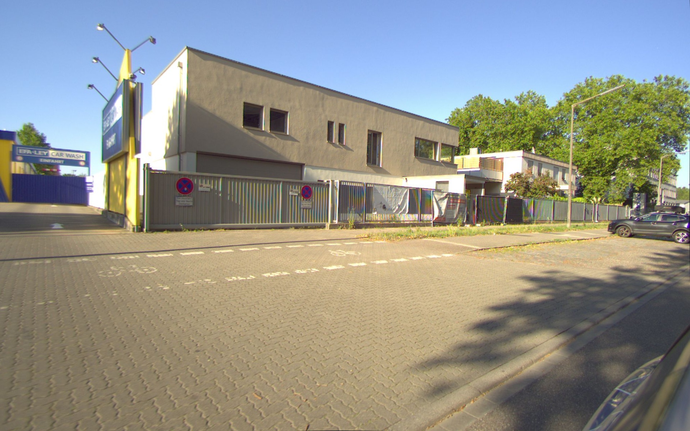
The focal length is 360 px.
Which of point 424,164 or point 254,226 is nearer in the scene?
point 254,226

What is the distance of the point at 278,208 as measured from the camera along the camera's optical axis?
14.5m

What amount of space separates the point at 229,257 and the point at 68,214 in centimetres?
1295

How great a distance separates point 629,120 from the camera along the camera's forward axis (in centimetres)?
5266

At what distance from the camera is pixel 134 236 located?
10136 millimetres

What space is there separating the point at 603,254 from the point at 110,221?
18043 millimetres

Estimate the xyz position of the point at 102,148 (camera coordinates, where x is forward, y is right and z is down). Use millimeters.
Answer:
(16337, -10873, -2752)

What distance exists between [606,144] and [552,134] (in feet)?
32.1

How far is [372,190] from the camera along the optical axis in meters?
17.2

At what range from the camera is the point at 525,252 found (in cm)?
1101

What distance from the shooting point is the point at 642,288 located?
7.08 m

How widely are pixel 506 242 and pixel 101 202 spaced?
19326mm

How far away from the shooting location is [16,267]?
599cm

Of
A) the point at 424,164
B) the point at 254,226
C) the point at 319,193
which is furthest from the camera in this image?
the point at 424,164

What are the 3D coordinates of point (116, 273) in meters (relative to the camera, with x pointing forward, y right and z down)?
(5.96, -3.74, 1.00)

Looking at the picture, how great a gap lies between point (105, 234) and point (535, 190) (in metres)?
35.9

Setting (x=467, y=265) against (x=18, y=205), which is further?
(x=18, y=205)

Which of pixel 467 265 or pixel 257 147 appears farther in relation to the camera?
pixel 257 147

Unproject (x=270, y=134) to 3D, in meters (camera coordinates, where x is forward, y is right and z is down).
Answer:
(19.00, -3.72, -3.92)

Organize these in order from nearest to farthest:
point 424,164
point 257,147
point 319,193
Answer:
point 319,193 < point 257,147 < point 424,164

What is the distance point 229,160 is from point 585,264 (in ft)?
50.1

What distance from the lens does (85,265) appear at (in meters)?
6.38

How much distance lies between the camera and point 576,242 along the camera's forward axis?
1496cm
